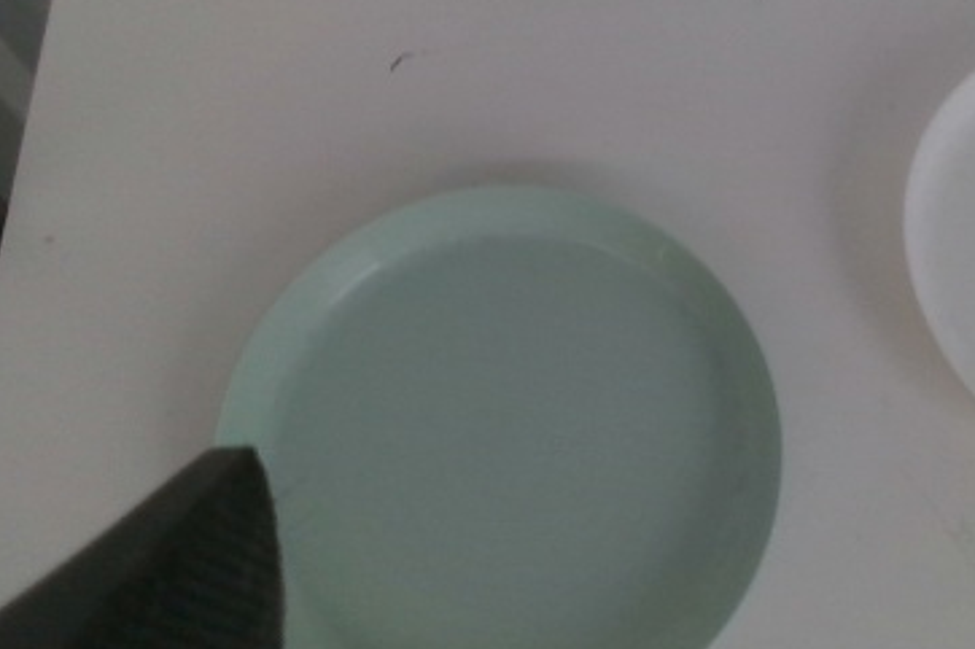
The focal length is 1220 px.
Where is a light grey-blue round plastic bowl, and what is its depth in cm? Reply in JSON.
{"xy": [502, 397], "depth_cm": 42.3}
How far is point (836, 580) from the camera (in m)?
0.395
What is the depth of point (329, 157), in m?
0.467
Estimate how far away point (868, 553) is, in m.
0.399
